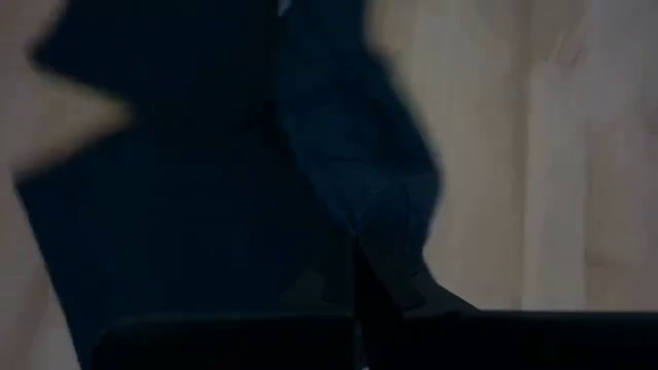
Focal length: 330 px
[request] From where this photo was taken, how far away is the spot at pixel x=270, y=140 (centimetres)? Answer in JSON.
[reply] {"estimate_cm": 22.3}
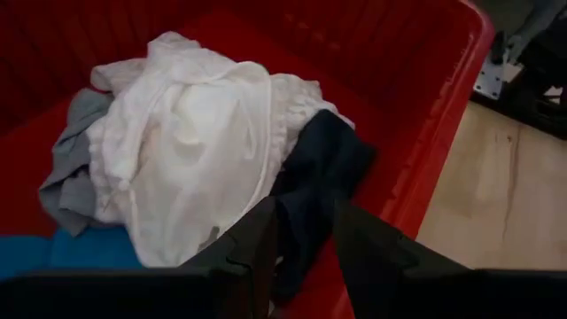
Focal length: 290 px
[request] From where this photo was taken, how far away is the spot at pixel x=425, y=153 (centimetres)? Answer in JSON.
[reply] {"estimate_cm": 22.5}
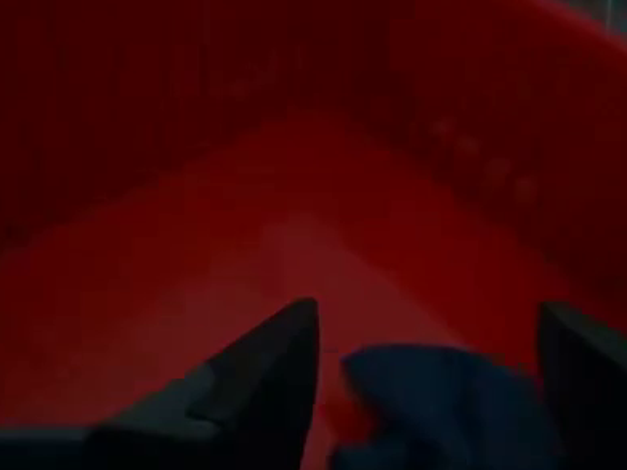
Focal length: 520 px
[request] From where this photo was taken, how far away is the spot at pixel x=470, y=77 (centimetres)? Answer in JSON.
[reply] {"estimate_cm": 41.5}
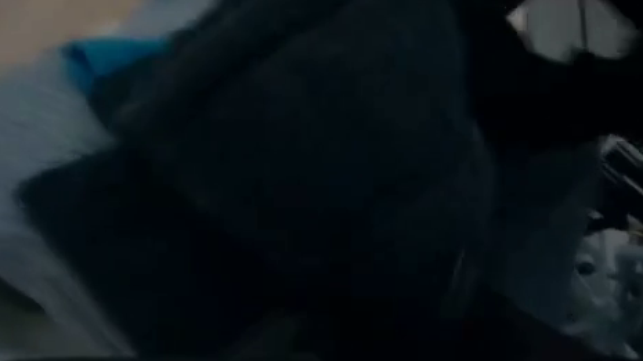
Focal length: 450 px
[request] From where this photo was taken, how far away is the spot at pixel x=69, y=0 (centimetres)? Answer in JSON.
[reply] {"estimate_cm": 23.1}
